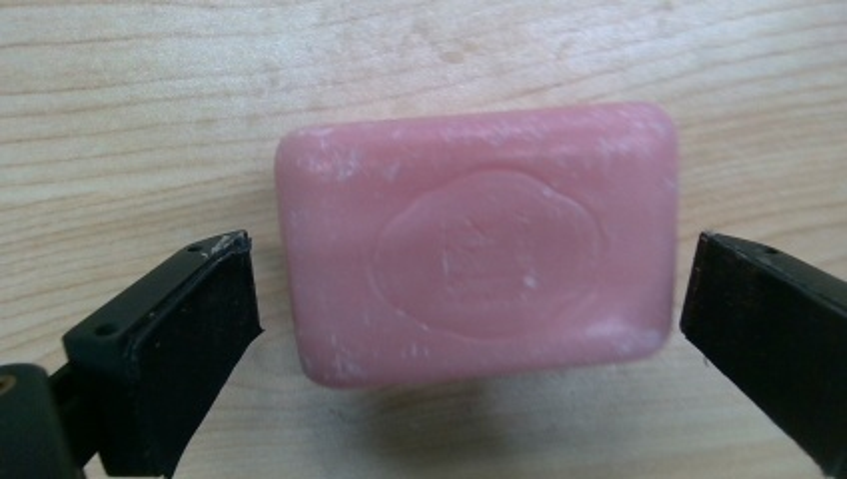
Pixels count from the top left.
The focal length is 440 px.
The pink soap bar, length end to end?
Best guess, 7 cm.
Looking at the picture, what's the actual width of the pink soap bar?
5 cm
